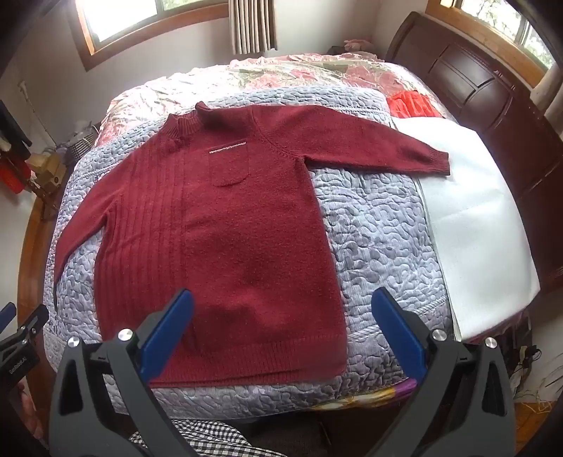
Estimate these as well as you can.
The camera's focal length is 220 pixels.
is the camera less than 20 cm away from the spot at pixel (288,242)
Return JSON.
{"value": false}
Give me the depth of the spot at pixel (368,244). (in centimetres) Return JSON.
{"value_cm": 36.6}
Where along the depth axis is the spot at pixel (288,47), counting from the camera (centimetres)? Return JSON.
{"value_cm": 131.2}
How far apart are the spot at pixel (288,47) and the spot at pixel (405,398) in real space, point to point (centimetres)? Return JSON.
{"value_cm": 214.3}
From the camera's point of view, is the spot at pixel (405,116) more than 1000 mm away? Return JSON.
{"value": false}
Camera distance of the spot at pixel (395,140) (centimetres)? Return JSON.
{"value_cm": 44.7}
